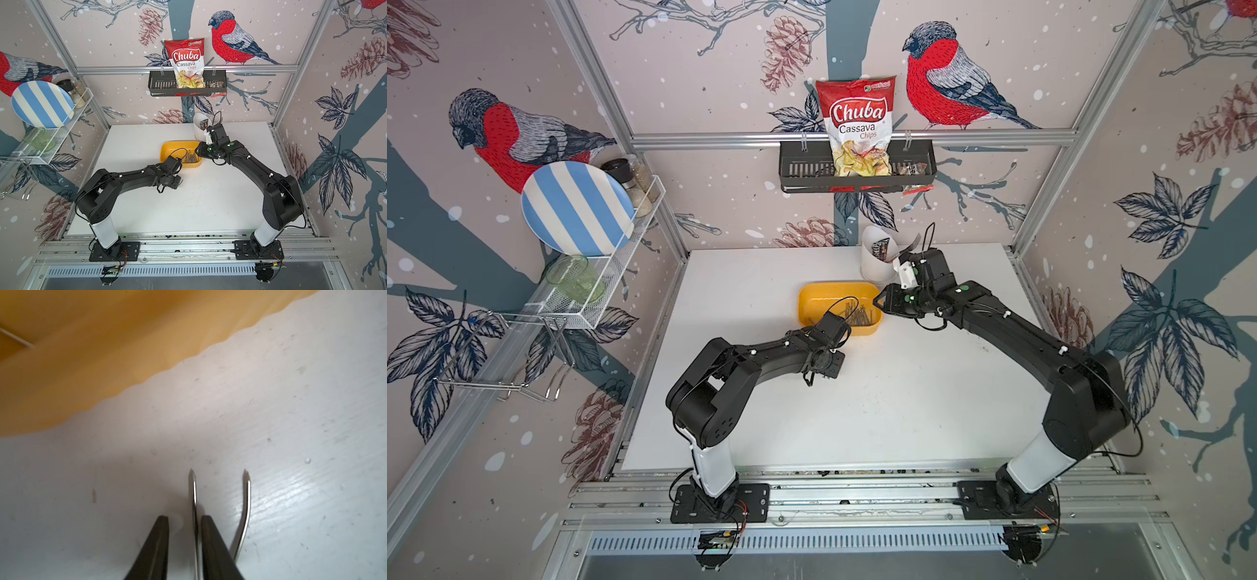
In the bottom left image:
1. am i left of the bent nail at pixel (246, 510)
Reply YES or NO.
YES
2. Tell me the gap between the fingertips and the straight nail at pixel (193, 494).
approx 0.020 m
